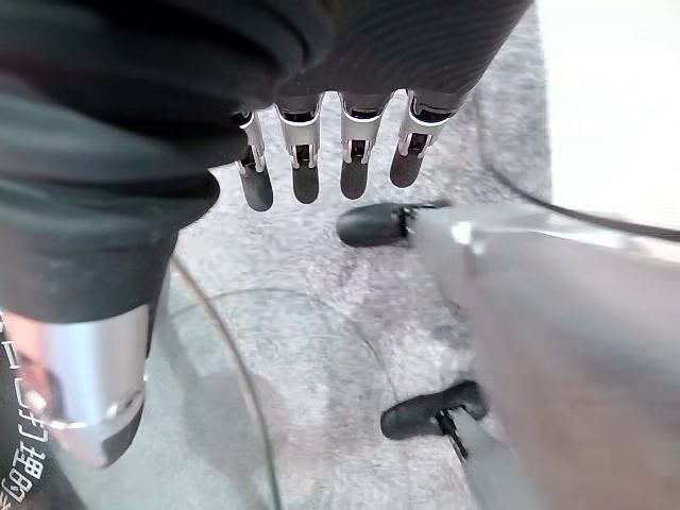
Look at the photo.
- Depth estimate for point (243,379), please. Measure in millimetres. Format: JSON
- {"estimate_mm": 661}
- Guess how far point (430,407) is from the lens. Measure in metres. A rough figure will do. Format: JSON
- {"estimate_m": 0.62}
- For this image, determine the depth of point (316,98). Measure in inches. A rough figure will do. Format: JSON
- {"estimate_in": 4}
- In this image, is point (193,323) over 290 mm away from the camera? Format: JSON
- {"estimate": true}
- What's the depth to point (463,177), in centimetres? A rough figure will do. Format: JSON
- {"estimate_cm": 57}
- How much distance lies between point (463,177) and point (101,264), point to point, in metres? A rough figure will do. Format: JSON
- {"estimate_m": 0.60}
